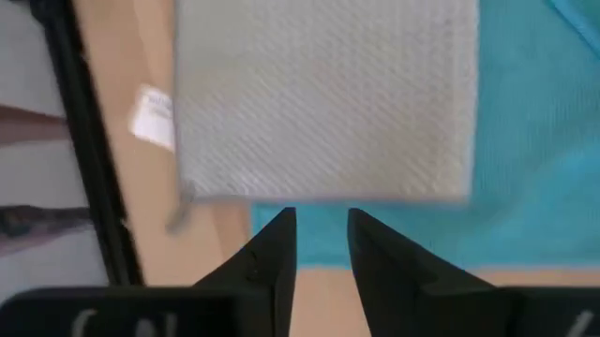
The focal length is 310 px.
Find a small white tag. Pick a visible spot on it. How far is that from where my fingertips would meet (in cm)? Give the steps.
Where the fingertips would meet: at (328, 220), depth ≈ 10.9 cm
Small white tag: at (151, 126), depth ≈ 21.2 cm
Ahead = object depth - fingertip depth = 21.2 - 10.9 = 10.3 cm
Right of the fingertips ≈ -11.3 cm
Down from the fingertips ≈ -4.7 cm
Distance = √(ahead² + right² + down²) = √(10.3² + (-11.3)² + (-4.7)²) = 16.0 cm
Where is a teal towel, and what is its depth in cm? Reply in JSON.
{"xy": [526, 225], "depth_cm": 17.1}
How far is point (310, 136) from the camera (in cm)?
19.1
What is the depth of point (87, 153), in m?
0.222
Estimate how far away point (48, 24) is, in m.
0.218
